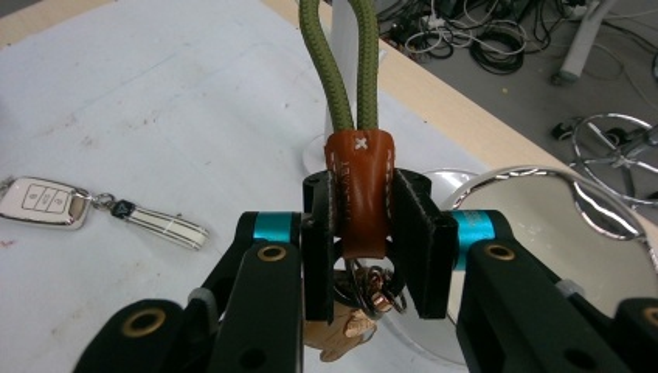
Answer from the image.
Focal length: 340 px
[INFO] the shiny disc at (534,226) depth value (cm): 22.2
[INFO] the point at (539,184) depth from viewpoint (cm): 20.8
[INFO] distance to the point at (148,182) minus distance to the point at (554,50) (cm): -104.5
